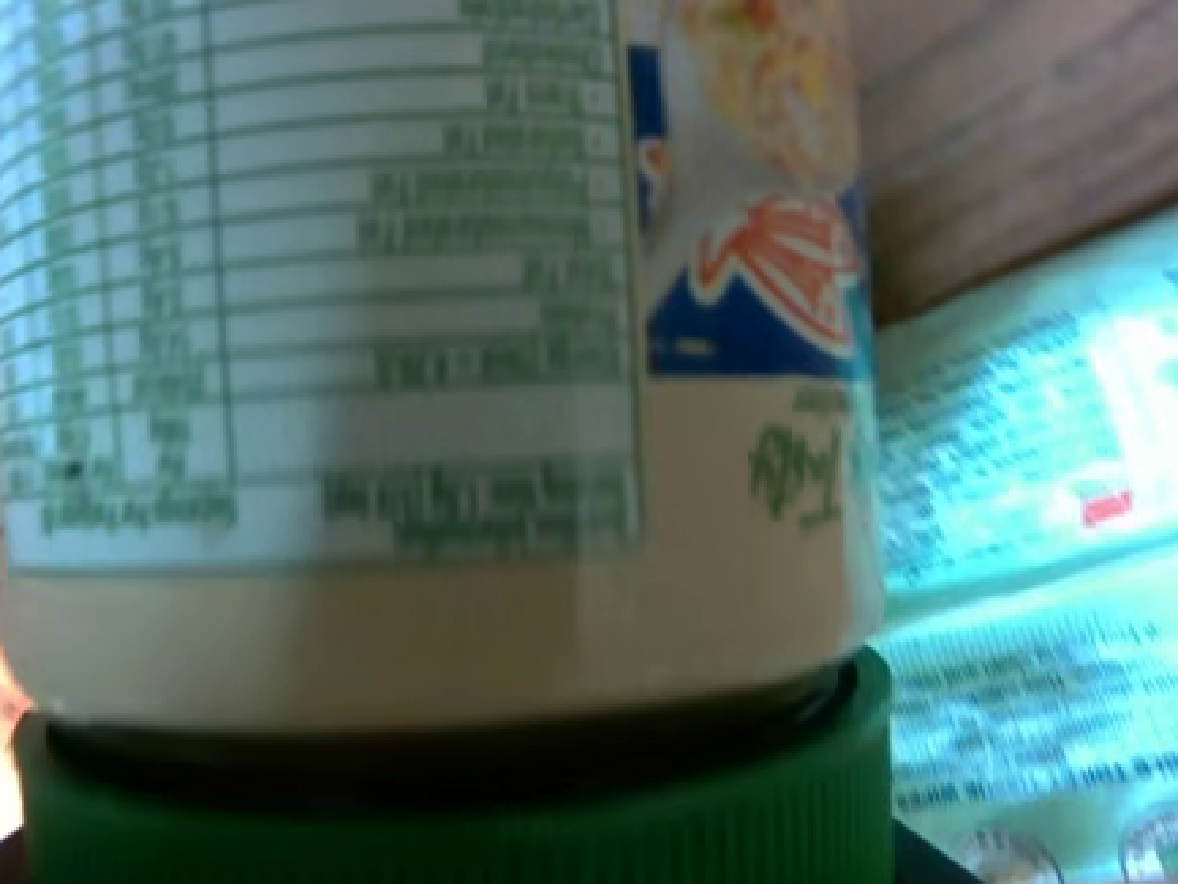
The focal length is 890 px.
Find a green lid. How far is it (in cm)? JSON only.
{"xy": [708, 874], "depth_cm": 5.5}
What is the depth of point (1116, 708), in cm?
9.7
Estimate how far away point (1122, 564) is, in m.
0.094
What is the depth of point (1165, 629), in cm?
9.4
